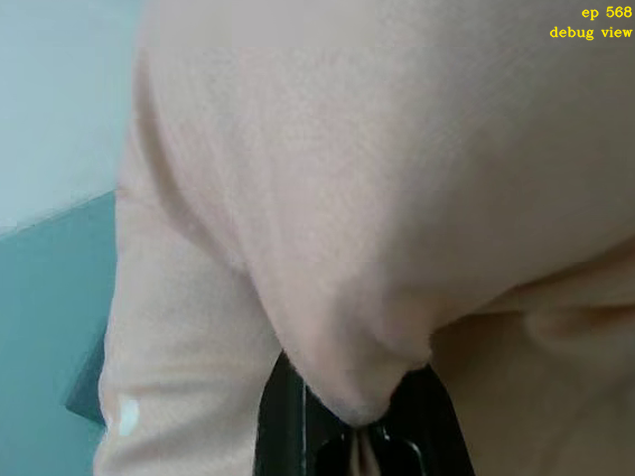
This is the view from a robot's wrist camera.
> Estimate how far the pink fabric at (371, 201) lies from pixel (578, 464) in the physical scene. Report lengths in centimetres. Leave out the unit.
7.8
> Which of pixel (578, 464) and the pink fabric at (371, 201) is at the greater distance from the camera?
pixel (578, 464)
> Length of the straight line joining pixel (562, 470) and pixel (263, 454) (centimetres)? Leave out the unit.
6.5
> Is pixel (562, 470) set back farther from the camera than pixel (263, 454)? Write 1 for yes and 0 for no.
1
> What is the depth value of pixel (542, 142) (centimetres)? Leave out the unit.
5.6
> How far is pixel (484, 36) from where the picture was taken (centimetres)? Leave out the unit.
5.4
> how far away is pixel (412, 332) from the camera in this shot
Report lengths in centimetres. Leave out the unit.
6.0
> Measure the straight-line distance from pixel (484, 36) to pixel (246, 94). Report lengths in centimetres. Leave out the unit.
3.1
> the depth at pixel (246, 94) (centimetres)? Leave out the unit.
6.1
